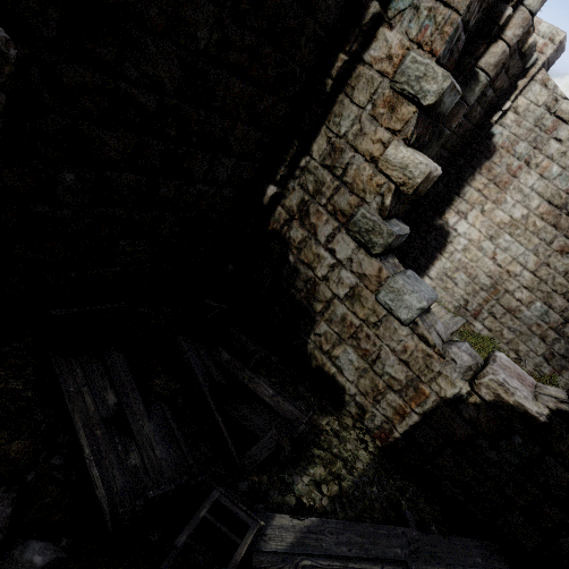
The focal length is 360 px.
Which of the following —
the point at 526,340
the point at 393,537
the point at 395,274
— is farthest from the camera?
the point at 526,340

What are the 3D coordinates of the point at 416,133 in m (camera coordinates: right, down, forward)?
(1.88, -2.12, 5.26)

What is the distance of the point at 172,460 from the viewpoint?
376 centimetres

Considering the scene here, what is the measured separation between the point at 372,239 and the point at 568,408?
339 centimetres

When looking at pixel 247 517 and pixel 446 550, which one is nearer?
pixel 247 517

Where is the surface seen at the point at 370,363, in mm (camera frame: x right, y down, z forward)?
(1394, 1289, 5744)

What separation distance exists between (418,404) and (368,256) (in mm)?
2399

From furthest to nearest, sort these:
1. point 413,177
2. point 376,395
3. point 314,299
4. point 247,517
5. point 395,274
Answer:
point 314,299 → point 376,395 → point 395,274 → point 413,177 → point 247,517

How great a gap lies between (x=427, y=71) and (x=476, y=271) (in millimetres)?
9902

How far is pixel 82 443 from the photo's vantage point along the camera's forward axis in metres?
3.49

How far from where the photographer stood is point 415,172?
16.5ft

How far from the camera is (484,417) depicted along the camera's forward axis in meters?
4.85

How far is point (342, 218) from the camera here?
573 cm

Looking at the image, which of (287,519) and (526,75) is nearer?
(287,519)

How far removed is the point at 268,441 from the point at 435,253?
11.4 metres

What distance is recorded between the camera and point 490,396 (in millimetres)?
4735

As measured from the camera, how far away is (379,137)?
5288 millimetres

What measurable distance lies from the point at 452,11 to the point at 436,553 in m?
6.79

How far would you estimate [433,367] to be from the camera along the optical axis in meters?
5.17

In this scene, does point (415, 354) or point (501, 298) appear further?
point (501, 298)

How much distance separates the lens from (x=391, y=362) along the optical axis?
553 cm

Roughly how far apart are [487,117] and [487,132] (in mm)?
449

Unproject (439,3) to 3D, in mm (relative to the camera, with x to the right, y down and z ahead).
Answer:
(1919, -3437, 4708)
